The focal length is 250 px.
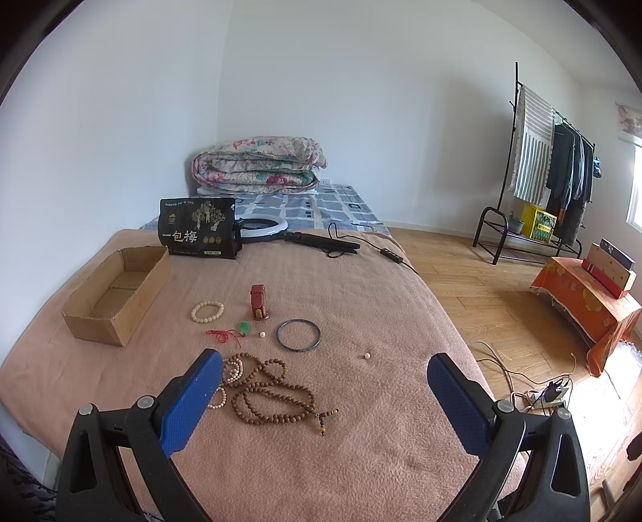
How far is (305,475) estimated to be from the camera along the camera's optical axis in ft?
0.658

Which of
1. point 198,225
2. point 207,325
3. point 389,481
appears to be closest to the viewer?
point 389,481

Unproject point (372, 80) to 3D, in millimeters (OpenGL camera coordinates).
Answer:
(362, 1437, -1343)

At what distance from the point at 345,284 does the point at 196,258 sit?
1.253 ft

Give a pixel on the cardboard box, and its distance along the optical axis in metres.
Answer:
(116, 297), 0.395 metres

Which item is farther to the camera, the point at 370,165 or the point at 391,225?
the point at 391,225

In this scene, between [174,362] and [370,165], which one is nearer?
[174,362]

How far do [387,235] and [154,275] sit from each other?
0.706 meters

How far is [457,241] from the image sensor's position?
1.874 m

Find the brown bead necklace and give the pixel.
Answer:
(277, 396)

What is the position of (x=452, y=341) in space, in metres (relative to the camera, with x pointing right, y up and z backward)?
(0.239, -0.115, -0.397)

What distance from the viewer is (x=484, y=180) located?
173.9 centimetres

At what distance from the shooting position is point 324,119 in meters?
1.496

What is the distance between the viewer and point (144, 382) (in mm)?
263

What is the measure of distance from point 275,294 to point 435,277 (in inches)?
43.58

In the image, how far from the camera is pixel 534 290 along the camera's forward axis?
120.0 centimetres

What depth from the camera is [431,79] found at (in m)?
1.312

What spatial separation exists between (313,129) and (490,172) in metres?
1.581

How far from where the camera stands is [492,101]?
1342 mm
